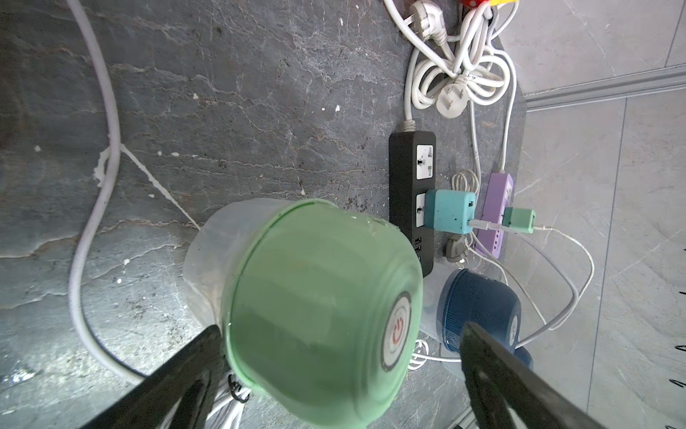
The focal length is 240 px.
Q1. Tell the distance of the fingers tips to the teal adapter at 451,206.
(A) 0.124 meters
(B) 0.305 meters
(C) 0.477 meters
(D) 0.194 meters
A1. (D)

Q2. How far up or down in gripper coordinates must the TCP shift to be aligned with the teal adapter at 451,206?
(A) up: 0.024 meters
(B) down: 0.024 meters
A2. (B)

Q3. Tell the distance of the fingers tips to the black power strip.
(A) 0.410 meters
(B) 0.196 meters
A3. (B)

